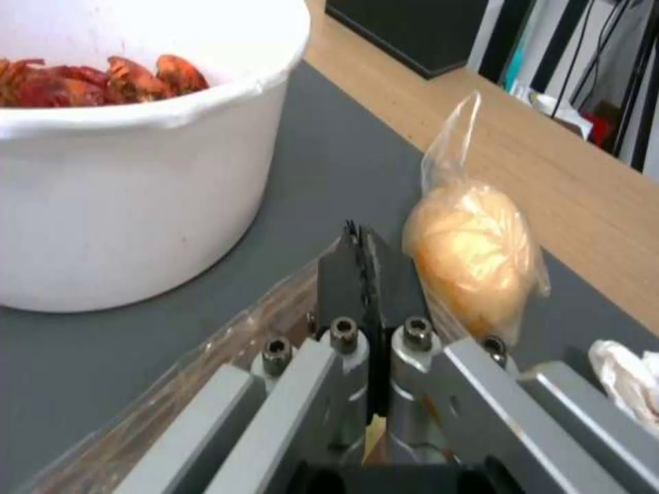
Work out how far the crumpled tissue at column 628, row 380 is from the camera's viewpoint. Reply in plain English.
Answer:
It's roughly 6.9 inches from the lens.
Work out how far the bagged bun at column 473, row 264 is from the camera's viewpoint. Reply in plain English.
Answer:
It's roughly 7.1 inches from the lens.
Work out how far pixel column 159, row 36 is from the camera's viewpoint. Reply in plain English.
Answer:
It's roughly 10.8 inches from the lens.
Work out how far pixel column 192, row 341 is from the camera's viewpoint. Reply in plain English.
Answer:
It's roughly 6.5 inches from the lens.
